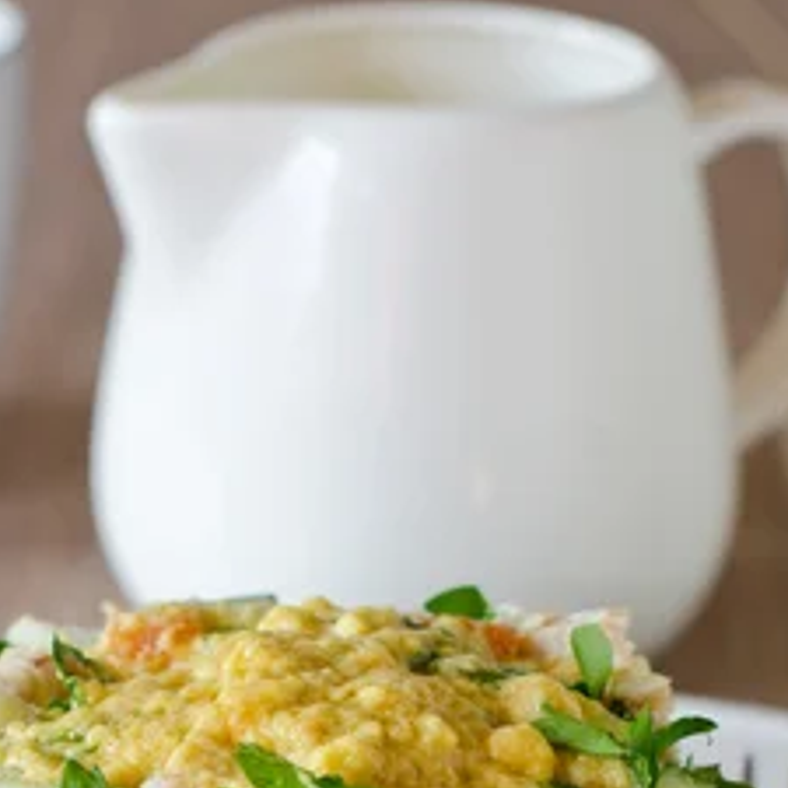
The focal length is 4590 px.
the crumbled egg yolk topping at column 323, row 705 → the point at column 159, row 726 length: 1.9cm
closest between the crumbled egg yolk topping at column 323, row 705 and the point at column 334, row 253: The crumbled egg yolk topping at column 323, row 705
more distant of the point at column 691, row 523 / the point at column 159, row 726: The point at column 691, row 523
Euclidean distance the white ceramic pitcher at column 446, row 313 to the point at column 691, row 523: 5.1cm
the white ceramic pitcher at column 446, row 313 camera range: 62.0cm
the point at column 527, row 299 depth: 62.1cm
measured distance the point at column 334, row 253 to the point at column 527, row 299: 2.7cm
